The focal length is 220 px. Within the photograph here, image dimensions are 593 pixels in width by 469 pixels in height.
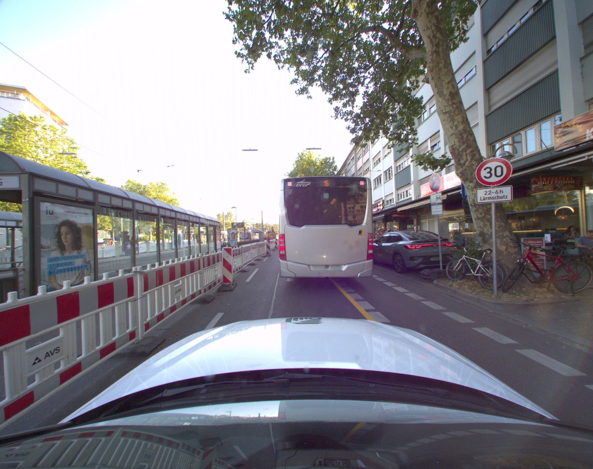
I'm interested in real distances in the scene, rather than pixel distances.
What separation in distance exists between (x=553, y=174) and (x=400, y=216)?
11631mm

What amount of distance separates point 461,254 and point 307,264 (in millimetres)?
4352

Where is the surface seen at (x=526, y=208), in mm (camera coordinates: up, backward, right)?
(1714, -15277, 15564)

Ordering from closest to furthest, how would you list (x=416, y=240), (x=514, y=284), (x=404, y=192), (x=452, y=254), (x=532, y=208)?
(x=514, y=284)
(x=452, y=254)
(x=416, y=240)
(x=532, y=208)
(x=404, y=192)

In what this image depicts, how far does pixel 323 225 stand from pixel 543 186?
27.7ft

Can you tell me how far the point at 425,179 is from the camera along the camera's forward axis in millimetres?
17863

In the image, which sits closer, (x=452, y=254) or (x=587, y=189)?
(x=452, y=254)

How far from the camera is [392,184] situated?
23773 mm

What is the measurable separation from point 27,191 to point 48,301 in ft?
6.73

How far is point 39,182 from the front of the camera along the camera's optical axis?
4134mm

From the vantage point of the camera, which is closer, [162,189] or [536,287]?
[536,287]

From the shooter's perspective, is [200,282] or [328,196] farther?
[328,196]

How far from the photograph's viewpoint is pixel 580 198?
26.2ft

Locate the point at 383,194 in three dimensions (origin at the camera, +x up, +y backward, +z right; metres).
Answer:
(4.51, -25.95, 9.70)

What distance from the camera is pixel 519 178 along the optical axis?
30.0 ft

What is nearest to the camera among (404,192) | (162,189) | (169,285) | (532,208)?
(169,285)

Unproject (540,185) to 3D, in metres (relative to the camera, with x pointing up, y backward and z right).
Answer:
(1.68, -7.87, 8.53)

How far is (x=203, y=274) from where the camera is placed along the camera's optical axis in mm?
5289

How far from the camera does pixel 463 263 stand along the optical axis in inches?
237

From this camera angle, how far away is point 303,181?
5844 mm

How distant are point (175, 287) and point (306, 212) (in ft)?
11.0

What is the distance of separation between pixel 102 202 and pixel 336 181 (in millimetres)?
5968

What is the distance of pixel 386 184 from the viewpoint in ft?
82.6
